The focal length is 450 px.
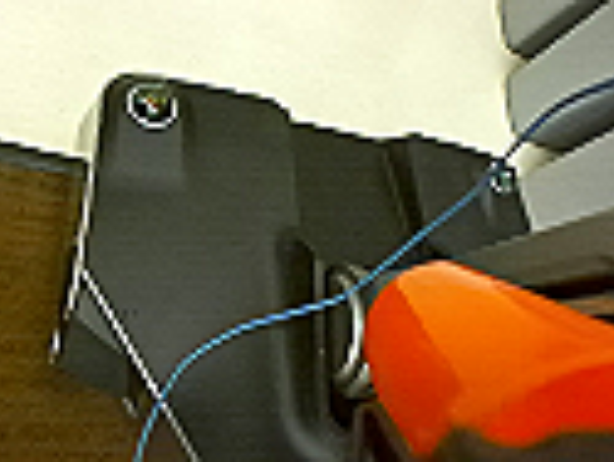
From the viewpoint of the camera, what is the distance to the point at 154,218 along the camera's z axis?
0.452 m

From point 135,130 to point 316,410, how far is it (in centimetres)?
34.3

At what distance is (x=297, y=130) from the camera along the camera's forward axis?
64.4 centimetres

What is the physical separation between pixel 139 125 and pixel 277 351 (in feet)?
0.928

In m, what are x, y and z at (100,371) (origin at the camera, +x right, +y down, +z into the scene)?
(-0.205, 0.140, 0.446)

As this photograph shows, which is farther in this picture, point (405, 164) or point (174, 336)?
point (405, 164)

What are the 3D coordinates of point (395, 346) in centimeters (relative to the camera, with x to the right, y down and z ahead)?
(2.7, 3.5, 13.3)

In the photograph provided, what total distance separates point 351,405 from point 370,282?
0.392 ft

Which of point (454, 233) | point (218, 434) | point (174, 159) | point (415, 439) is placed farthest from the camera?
point (454, 233)

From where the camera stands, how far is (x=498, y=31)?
1.186 m

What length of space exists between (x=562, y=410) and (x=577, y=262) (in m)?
0.189

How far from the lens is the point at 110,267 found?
414mm

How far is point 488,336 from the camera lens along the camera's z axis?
11.1 centimetres

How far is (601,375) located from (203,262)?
15.77 inches

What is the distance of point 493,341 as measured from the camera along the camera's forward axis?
0.107 meters

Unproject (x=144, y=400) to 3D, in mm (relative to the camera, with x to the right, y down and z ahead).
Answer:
(-151, 158, 417)

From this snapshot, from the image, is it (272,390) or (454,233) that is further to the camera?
(454,233)

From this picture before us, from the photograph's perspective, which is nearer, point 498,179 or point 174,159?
point 174,159

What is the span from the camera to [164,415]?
0.382 meters

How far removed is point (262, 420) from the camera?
1.332 ft

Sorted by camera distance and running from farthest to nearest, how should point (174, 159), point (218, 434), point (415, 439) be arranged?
1. point (174, 159)
2. point (218, 434)
3. point (415, 439)

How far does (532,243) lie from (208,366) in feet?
0.951

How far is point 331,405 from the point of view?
16.33 inches
